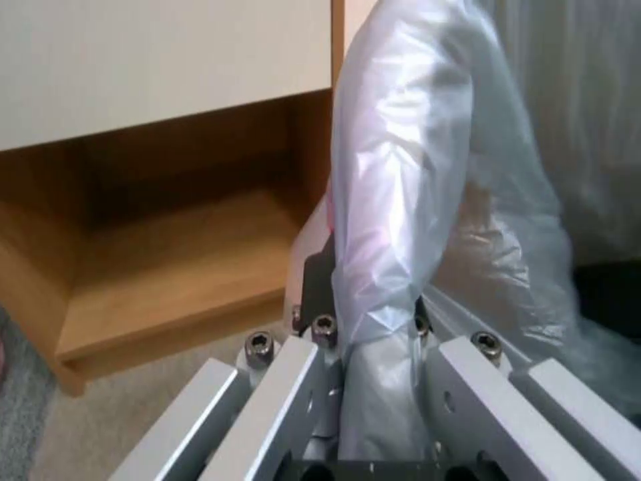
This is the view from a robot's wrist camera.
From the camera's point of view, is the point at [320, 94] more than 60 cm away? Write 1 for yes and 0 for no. 0
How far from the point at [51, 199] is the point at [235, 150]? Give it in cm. 31.3
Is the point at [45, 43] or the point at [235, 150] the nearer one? point at [45, 43]
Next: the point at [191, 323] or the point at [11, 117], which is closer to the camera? point at [11, 117]
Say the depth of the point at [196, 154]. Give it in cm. 65.4
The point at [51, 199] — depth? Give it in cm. 45.5
